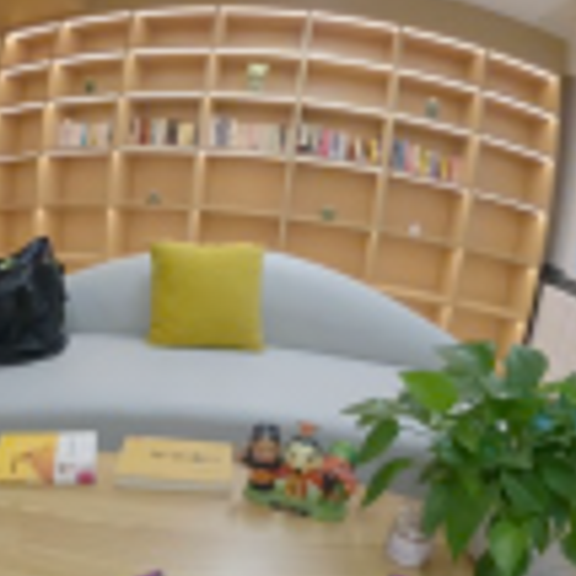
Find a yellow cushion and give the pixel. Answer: [207, 298]
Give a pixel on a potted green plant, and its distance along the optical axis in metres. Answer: [503, 449], 0.53 m
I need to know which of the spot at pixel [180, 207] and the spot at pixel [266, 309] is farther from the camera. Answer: The spot at pixel [180, 207].
